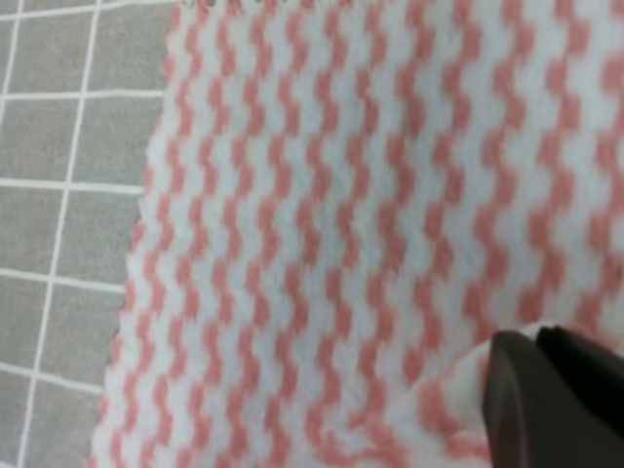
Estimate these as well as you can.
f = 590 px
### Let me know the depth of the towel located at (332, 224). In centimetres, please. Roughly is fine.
It's 20 centimetres away.

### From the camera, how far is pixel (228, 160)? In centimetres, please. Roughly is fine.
22 centimetres, roughly.

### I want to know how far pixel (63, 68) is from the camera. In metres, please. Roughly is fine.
It's 0.26 metres away.

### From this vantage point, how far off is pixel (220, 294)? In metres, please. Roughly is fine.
Pixel (220, 294) sits about 0.21 metres away.

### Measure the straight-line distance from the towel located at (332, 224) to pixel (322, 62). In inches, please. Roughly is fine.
Looks like 2 inches.

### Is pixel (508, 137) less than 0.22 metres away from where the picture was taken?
yep

